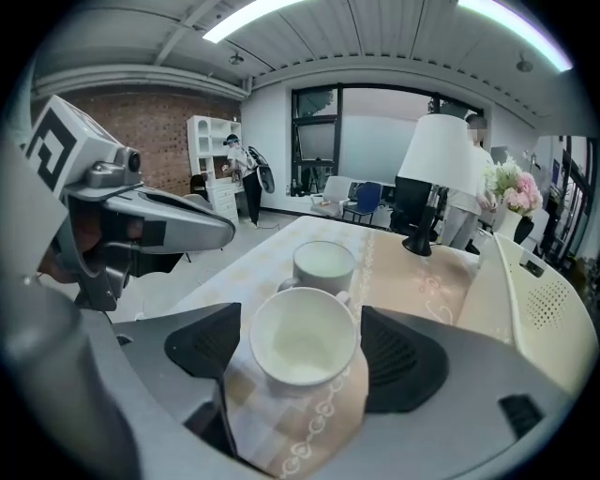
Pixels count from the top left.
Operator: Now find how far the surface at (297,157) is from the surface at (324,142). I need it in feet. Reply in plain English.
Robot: The actual distance between the surface at (324,142) and the surface at (297,157) is close to 2 ft.
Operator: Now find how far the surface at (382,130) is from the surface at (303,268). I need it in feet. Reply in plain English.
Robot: The actual distance between the surface at (303,268) and the surface at (382,130) is close to 9 ft.
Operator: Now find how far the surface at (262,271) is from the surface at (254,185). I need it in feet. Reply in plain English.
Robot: The actual distance between the surface at (254,185) and the surface at (262,271) is close to 7 ft.
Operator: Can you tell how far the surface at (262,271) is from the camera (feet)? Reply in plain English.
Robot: The picture puts the surface at (262,271) at a depth of 1 ft.
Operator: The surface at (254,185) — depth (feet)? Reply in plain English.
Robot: In camera coordinates, the surface at (254,185) has a depth of 7 ft.
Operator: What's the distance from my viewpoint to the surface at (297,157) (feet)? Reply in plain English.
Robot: From where the picture was taken, the surface at (297,157) is about 9 ft away.
